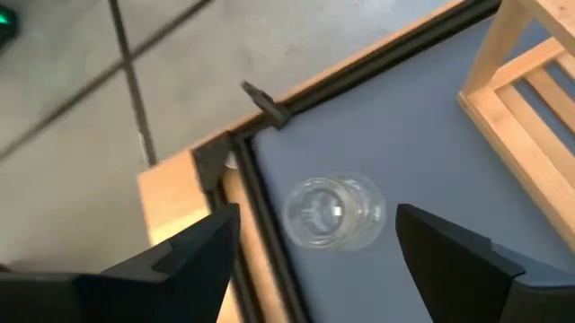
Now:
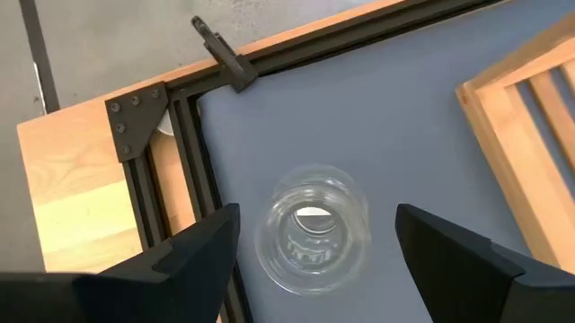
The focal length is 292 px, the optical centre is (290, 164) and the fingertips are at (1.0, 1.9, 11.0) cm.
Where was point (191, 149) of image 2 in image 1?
[250, 176]
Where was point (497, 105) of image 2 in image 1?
[489, 107]
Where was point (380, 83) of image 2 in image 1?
[391, 104]
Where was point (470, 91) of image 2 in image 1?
[465, 98]
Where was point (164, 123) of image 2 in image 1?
[230, 160]
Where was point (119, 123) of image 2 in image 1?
[201, 165]
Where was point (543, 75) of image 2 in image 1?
[535, 73]
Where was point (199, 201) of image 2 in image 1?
[259, 217]
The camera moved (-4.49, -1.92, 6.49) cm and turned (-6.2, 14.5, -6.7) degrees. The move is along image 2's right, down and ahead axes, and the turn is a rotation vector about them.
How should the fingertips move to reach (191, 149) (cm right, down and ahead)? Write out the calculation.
Same point in image 1: (250, 176)
Lens distortion: small
Without the rotation = (250, 176) rotated by (6.2, -14.5, 6.7) degrees = (171, 134)
Disparity in x = 171 - 191 = -20 px
Pixels from centre = 171 - 290 = -119 px
Depth = (focal length · move right - pixels from centre · move ahead) / disparity = (292 · (-4.49) - (-119) · 6.49) / (-20) = (-1311.08 - (-772.31)) / (-20) = -538.77 / (-20) = 26.9 cm
Right of the camera = (x - centre x) · depth / focal length = (191 - 290) · 26.9 / 292 = -9.1 cm
Down from the camera = (y - centre y) · depth / focal length = (149 - 164) · 26.9 / 292 = -1.4 cm
From the fingertips = (right, down, depth) - fingertips = (-9.1, -1.4, 26.9) - (1.0, 1.9, 11.0) = (-10.1, -3.3, 15.9) cm
Between the fingers? no
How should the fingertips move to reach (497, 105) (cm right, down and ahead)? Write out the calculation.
Same point in image 1: (489, 107)
Lens distortion: small
Without the rotation = (489, 107) rotated by (6.2, -14.5, 6.7) degrees = (404, 100)
Disparity in x = 404 - 497 = -93 px
Pixels from centre = 404 - 290 = 114 px
Depth = (focal length · move right - pixels from centre · move ahead) / disparity = (292 · (-4.49) - 114 · 6.49) / (-93) = (-1311.08 - 739.86) / (-93) = -2050.94 / (-93) = 22.1 cm
Right of the camera ≈ 15.9 cm
Down from the camera ≈ -4.5 cm
From the fingertips = (right, down, depth) - fingertips = (15.9, -4.5, 22.1) - (1.0, 1.9, 11.0) = (14.9, -6.4, 11.1) cm
Between the fingers? no
